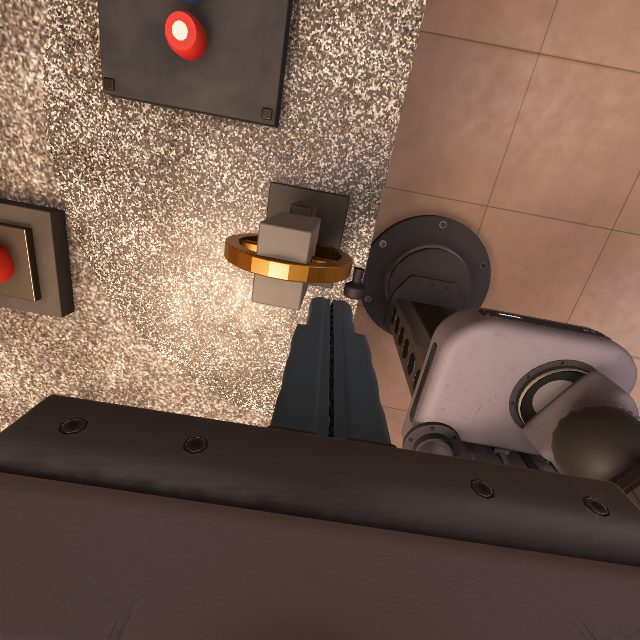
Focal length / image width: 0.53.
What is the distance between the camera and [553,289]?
4.356 ft

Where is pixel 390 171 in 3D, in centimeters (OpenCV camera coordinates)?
(24.5, -51.5, 121.4)

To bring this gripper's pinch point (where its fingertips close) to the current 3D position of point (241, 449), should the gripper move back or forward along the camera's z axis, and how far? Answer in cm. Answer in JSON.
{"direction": "back", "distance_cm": 13.8}

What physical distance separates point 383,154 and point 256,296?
0.829 feet

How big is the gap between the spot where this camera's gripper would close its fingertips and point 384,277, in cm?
113.0

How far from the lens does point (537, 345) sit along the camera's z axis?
0.48m

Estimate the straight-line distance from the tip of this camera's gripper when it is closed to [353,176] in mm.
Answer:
290

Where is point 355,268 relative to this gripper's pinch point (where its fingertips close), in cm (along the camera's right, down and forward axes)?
(3.0, -4.9, 13.5)

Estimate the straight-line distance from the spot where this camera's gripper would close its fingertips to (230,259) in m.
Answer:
0.14

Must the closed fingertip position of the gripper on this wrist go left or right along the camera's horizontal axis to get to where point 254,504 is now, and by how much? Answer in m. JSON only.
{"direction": "left", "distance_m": 0.016}

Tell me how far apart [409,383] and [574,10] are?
119.3 centimetres

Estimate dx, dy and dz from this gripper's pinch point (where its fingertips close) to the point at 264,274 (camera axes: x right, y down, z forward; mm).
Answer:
(-51, -36, 83)

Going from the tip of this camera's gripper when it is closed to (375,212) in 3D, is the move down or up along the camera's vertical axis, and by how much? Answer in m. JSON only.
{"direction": "up", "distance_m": 0.137}

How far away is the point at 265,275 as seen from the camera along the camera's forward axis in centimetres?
29.1

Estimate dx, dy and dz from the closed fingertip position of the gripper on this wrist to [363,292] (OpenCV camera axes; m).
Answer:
(0.038, -0.026, 0.139)

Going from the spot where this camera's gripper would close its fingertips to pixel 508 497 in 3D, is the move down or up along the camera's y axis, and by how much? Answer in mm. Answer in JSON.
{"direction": "down", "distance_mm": 37}

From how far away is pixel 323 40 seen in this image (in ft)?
1.26

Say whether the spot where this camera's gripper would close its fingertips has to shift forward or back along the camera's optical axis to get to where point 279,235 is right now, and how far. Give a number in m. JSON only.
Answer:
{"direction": "forward", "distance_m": 0.076}

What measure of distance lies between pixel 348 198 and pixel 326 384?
355mm

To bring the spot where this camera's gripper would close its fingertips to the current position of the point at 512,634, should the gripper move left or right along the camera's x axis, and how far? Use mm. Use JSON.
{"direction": "right", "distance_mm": 21}
